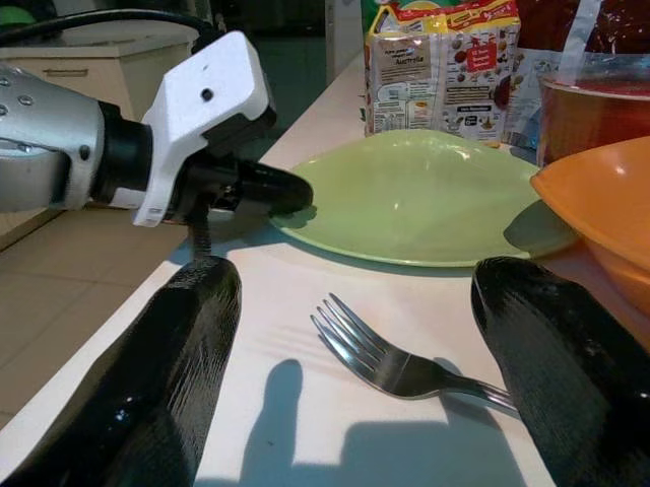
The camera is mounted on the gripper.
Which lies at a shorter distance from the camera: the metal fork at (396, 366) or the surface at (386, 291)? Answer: The metal fork at (396, 366)
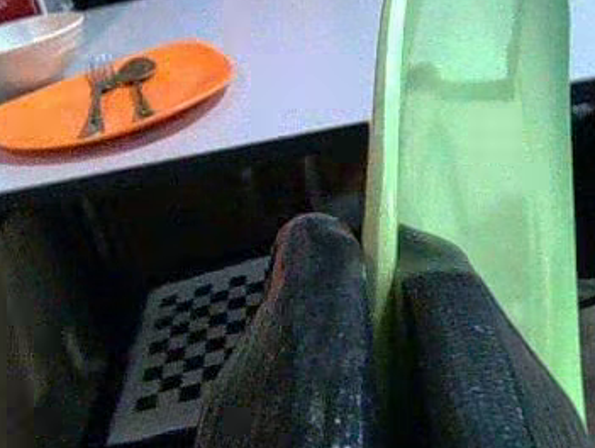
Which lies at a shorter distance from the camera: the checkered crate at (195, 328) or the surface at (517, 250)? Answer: The surface at (517, 250)
